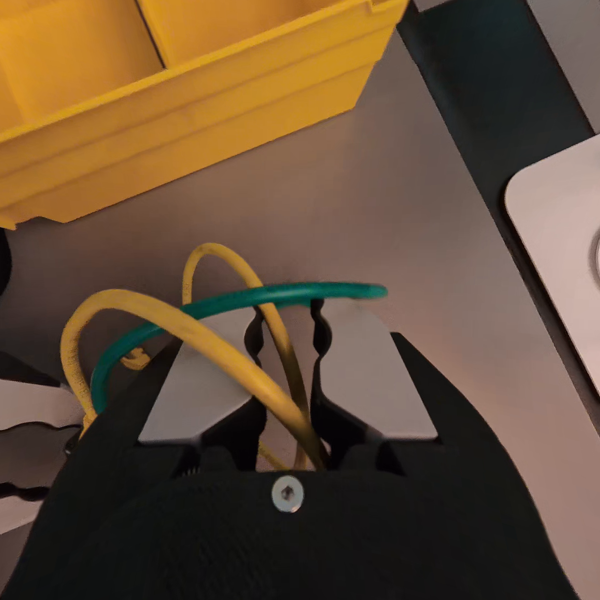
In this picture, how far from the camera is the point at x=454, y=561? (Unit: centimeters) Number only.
4.3
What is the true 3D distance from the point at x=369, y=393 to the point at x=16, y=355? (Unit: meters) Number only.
0.286
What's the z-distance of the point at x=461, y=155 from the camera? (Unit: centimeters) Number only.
24.5
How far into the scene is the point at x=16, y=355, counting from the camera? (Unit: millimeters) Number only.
215
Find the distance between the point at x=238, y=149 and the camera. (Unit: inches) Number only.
8.9
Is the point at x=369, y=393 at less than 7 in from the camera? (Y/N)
Y.
